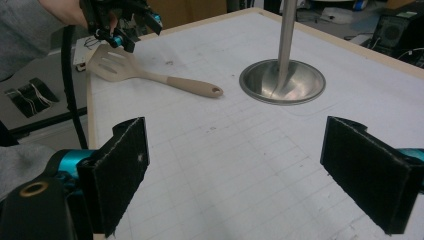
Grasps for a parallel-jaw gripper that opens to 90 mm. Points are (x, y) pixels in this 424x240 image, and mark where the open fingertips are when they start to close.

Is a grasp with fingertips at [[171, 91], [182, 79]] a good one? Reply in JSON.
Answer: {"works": true}

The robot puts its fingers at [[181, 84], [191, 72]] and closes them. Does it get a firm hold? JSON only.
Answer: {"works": false, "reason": "finger_hits_object"}

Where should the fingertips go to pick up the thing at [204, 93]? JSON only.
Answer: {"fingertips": [[166, 92], [184, 76]]}

